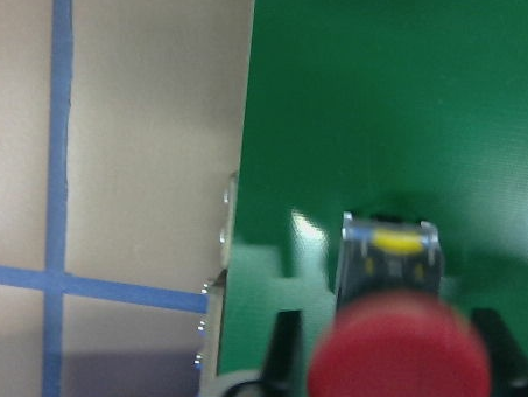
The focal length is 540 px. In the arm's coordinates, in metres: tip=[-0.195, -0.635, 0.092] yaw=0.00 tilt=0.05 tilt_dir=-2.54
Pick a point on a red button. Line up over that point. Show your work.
Red button: pixel (399, 361)
Where the gripper would land: (385, 342)
Offset right in the image ~ 0.002 m
Offset up in the image ~ 0.010 m (measured in the arm's xy plane; from this camera angle, the point appears below the landing spot)
Image right, in the arm's axes = (cos(yaw), sin(yaw)) = (cos(0.00), sin(0.00)) = (1.000, 0.000)
Image up, in the arm's axes = (-sin(yaw), cos(yaw)) = (0.000, 1.000)
Move = offset right * image right + offset up * image up = 0.002 * (1.000, 0.000) + 0.010 * (0.000, 1.000) = (0.002, 0.010) m
New position = tip + move = (-0.195, -0.635) + (0.002, 0.010) = (-0.193, -0.625) m
Length of the move = sqrt(0.002**2 + 0.010**2) = 0.010 m
Lined up before moving (within 0.02 m)? 0.010 < 0.02, so yes
